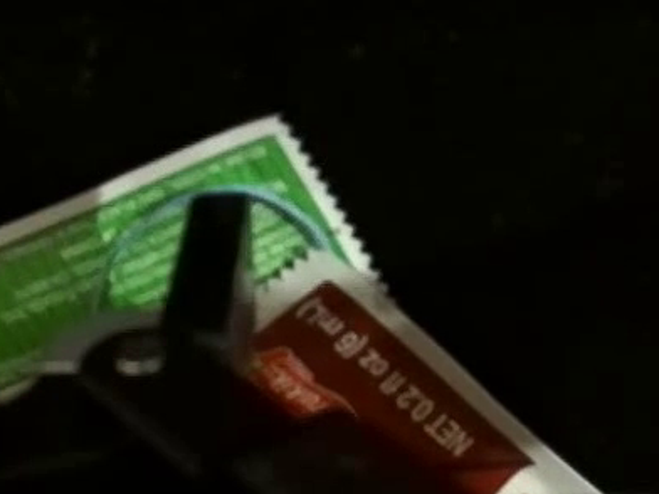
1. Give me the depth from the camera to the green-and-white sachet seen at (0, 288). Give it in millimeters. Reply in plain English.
Estimated at 197 mm.
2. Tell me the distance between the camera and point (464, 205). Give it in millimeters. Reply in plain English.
Close to 186 mm.
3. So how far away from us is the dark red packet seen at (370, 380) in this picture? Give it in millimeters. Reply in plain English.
Its depth is about 202 mm.
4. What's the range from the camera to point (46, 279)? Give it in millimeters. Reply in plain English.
It's roughly 196 mm from the lens.
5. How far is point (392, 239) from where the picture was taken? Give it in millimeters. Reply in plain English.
Point (392, 239) sits about 190 mm away.
